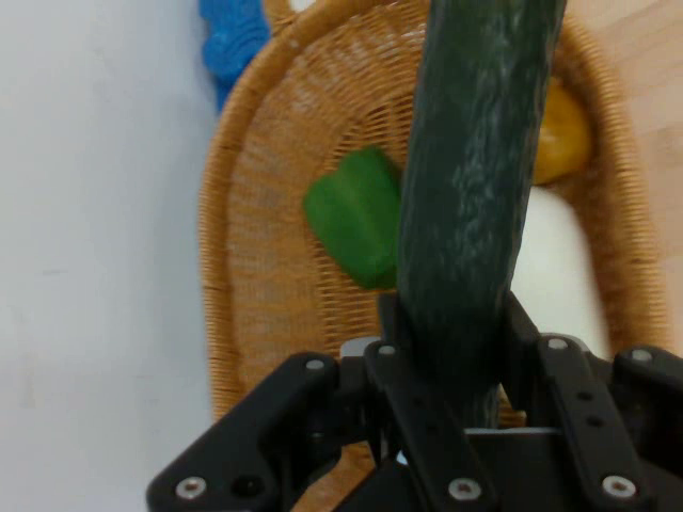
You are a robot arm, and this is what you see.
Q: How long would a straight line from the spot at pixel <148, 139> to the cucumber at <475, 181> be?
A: approx. 48.8 cm
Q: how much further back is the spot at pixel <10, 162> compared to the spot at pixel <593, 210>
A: approx. 12.8 cm
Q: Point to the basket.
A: <251, 257>
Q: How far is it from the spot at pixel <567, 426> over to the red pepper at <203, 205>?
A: not in this picture
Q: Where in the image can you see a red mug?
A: red mug not found
